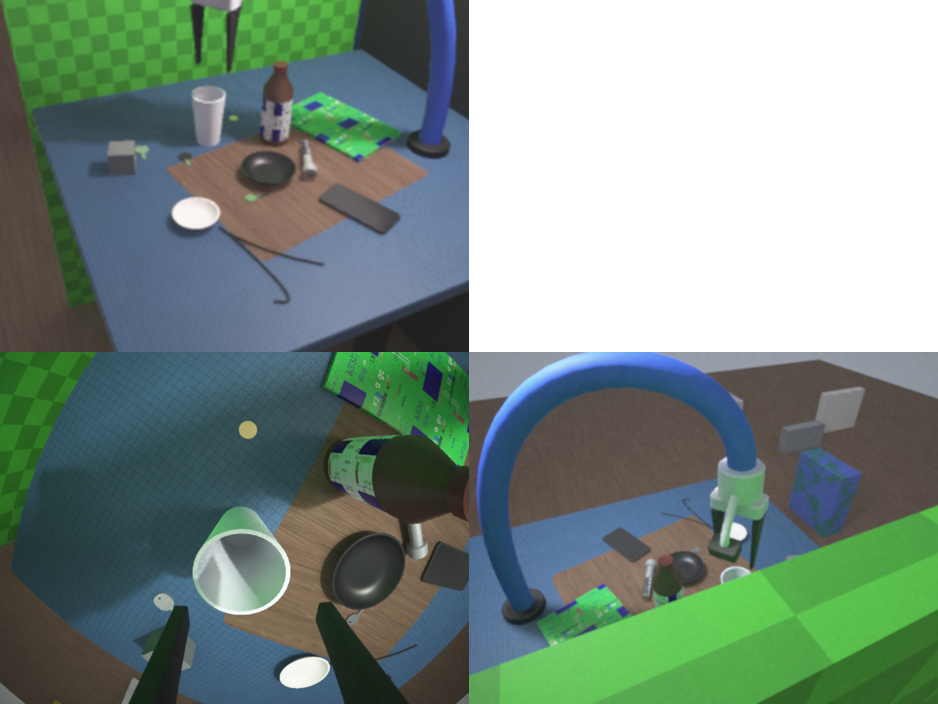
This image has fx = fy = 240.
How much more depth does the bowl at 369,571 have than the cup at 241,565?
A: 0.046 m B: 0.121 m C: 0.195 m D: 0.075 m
A
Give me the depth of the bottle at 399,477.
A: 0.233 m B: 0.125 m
B
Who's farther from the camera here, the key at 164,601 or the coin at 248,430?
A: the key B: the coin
A
